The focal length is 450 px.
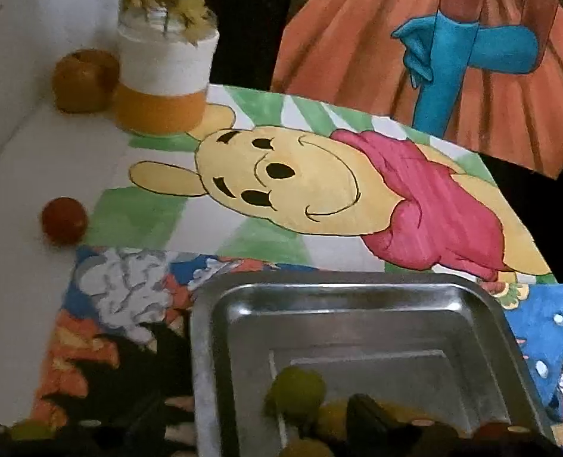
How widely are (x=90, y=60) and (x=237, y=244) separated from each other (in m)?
0.24

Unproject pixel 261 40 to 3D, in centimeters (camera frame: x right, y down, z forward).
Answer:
(-2.7, -29.5, 64.3)

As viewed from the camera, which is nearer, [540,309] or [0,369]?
[0,369]

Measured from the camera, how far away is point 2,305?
0.22 m

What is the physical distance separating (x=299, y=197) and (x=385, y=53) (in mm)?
417

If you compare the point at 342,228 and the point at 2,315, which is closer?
the point at 2,315

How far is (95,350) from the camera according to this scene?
0.698 ft

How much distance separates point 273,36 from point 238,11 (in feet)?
0.22

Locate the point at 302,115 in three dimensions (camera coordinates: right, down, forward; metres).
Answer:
(0.022, -0.118, 0.448)

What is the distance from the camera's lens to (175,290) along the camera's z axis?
10.08 inches

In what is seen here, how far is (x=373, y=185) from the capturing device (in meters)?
0.39

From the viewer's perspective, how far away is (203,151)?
37.9cm

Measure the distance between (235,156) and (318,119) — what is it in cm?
11.4

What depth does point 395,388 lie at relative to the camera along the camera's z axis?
9.18 inches

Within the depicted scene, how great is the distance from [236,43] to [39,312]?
54.7cm

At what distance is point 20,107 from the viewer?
0.35m

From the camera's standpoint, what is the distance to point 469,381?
24.6 centimetres

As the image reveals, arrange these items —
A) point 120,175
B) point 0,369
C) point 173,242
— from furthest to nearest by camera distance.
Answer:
point 120,175, point 173,242, point 0,369

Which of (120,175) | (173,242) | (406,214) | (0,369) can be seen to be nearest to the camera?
(0,369)

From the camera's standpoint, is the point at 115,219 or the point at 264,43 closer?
the point at 115,219

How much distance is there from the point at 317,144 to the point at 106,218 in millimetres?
213

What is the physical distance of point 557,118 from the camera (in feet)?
2.29

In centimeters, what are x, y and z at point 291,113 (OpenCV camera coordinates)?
(1.1, -11.9, 44.6)
